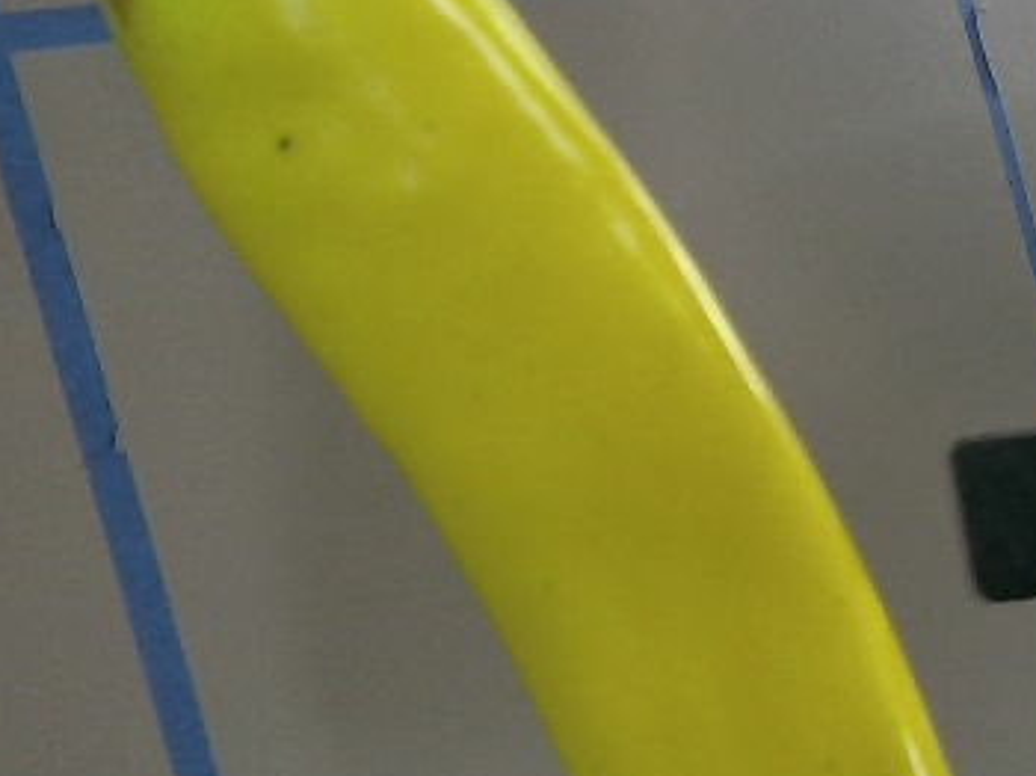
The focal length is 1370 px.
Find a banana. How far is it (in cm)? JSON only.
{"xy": [377, 131], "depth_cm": 12.0}
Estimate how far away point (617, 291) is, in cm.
12.2
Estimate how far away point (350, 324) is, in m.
0.12
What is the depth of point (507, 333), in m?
0.12
